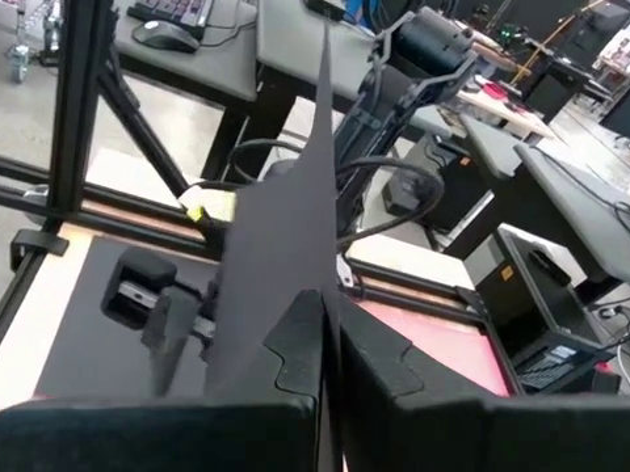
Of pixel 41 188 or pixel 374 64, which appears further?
pixel 41 188

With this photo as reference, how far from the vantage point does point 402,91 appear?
0.393 meters

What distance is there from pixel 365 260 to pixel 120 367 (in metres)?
0.465

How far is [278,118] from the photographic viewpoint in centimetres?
88.1

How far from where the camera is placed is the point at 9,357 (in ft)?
1.351

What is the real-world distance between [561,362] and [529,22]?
350.7 centimetres

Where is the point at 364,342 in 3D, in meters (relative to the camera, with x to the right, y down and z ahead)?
(0.009, 0.019, 0.076)

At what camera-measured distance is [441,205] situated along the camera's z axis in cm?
253.9

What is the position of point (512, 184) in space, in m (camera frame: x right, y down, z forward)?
(0.505, -0.133, 1.128)

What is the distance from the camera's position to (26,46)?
1.923 metres

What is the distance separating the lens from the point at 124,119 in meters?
0.472

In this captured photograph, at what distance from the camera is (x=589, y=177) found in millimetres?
1161

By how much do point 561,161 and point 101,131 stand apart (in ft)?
5.696

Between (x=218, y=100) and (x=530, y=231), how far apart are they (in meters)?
0.861

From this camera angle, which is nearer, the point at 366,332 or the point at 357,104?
the point at 366,332

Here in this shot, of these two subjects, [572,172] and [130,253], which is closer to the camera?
[130,253]

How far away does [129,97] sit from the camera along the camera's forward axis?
18.18 inches

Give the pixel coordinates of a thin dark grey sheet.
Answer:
[286, 249]
